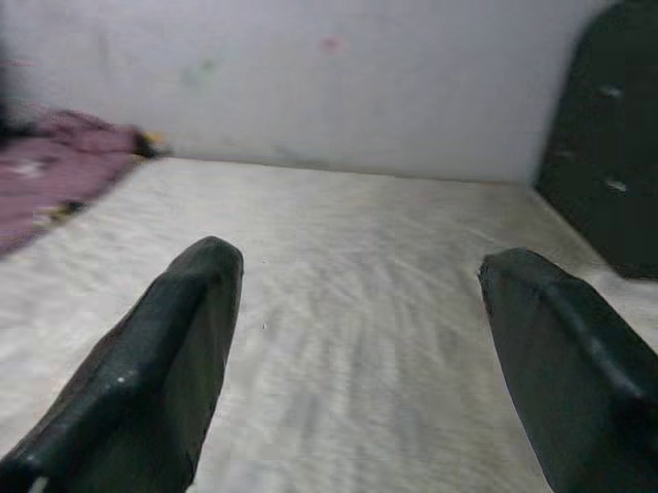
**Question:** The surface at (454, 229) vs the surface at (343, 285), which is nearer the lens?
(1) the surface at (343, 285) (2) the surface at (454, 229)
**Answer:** (1) the surface at (343, 285)

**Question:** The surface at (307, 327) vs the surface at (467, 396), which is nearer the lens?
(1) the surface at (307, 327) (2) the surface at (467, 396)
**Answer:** (2) the surface at (467, 396)

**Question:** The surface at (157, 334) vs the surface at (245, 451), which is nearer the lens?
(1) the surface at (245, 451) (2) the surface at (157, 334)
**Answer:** (2) the surface at (157, 334)

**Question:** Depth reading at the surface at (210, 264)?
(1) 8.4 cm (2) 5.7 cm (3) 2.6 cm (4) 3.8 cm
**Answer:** (1) 8.4 cm

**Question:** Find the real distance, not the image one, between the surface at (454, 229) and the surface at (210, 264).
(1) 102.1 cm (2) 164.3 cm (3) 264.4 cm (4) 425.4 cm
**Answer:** (1) 102.1 cm

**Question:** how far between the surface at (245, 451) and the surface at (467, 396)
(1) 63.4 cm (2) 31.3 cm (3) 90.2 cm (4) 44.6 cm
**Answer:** (2) 31.3 cm

